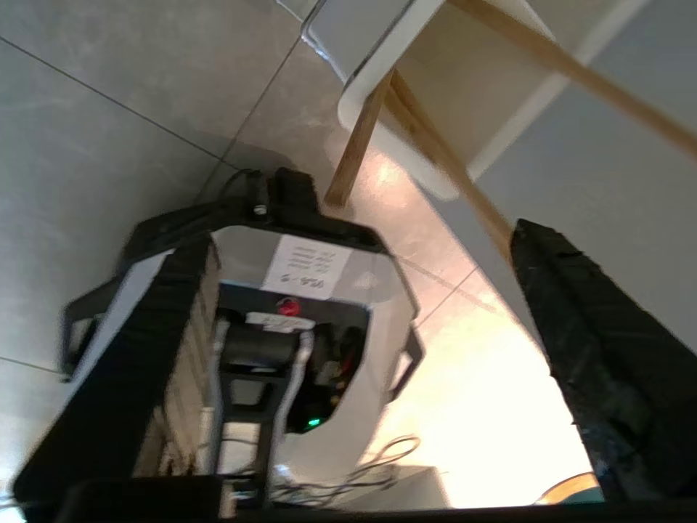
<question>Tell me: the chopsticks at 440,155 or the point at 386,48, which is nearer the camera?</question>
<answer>The point at 386,48 is closer to the camera.</answer>
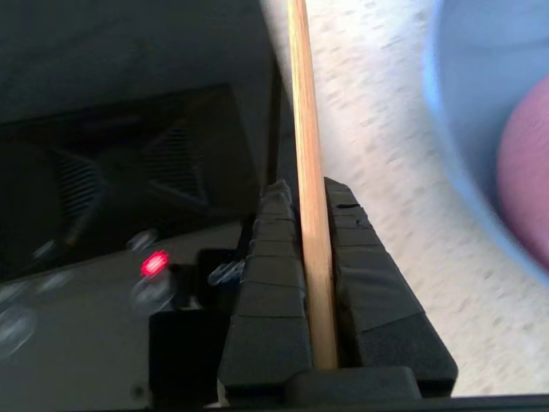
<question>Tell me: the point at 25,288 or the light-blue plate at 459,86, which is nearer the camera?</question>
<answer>The point at 25,288 is closer to the camera.</answer>
